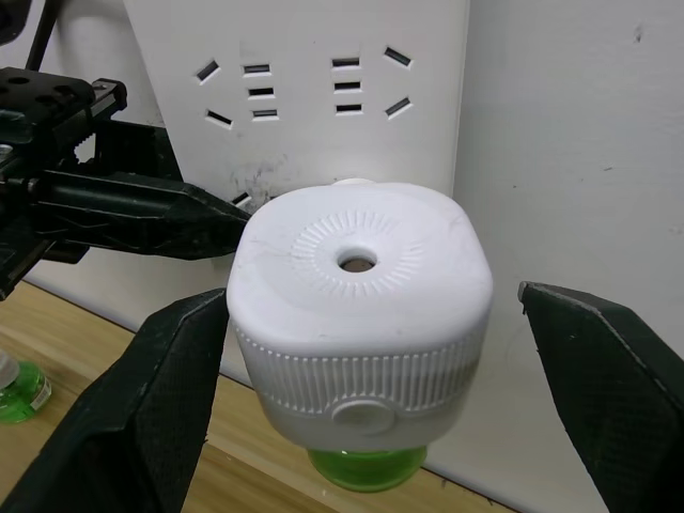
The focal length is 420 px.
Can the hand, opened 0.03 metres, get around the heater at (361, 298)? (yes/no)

No.

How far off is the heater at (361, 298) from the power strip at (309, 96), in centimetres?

Roughly 6.2 centimetres.

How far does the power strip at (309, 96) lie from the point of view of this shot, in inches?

Roughly 4.5 inches.

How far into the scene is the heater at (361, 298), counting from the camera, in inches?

Roughly 3.3 inches.

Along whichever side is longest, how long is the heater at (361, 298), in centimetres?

Roughly 7.8 centimetres.

